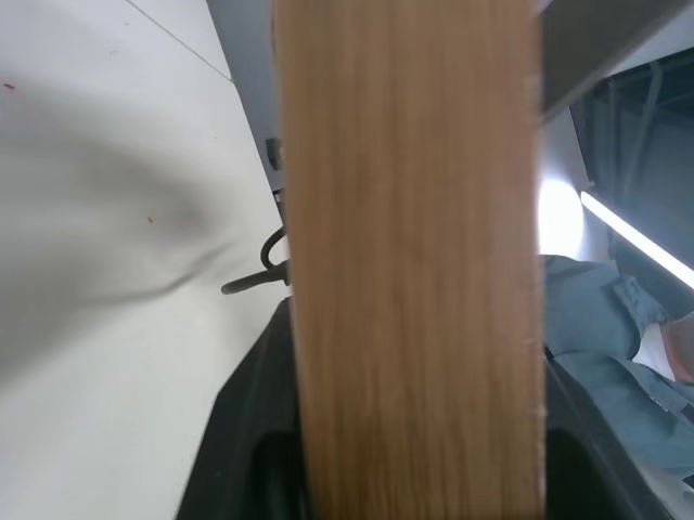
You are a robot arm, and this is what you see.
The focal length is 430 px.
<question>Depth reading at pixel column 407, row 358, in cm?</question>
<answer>5.9</answer>
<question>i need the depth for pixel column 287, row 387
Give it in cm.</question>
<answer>6.8</answer>
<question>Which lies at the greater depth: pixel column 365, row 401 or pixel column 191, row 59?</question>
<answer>pixel column 191, row 59</answer>
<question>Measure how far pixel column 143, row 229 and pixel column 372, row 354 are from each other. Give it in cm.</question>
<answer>25.8</answer>
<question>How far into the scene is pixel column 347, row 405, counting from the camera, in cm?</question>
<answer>5.9</answer>
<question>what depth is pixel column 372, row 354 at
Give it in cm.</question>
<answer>5.9</answer>
